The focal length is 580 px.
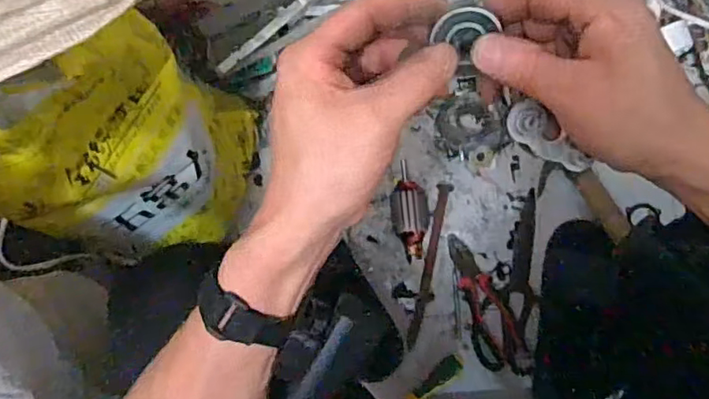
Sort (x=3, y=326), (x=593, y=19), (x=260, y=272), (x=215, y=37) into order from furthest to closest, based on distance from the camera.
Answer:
(x=215, y=37) → (x=3, y=326) → (x=260, y=272) → (x=593, y=19)

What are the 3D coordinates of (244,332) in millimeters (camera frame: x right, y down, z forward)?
(-61, 73, 320)

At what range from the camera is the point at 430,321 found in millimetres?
856

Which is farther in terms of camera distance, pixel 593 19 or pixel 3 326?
pixel 3 326

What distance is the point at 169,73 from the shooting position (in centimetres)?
57.3

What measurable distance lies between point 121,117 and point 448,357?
55.6 cm

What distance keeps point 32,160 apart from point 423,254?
54.2 centimetres

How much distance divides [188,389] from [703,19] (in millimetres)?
859

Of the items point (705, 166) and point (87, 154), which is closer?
point (705, 166)

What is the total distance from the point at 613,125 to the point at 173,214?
546 millimetres

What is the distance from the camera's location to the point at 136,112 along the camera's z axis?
0.57m

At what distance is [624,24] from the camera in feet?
0.88

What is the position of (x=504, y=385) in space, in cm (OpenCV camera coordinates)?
(21.6, 26.9, 82.7)

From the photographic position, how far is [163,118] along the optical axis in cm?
59.0

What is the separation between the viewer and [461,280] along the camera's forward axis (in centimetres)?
85.9

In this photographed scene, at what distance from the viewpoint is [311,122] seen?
0.28 m

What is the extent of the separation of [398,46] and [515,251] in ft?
1.93

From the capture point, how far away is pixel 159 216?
67.9 cm

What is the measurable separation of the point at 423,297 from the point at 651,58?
2.079ft

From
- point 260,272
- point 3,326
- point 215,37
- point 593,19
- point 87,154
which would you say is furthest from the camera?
point 215,37

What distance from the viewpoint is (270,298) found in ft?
1.03

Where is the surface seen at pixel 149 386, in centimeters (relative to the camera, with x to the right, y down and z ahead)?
(-11.8, 10.8, 33.7)
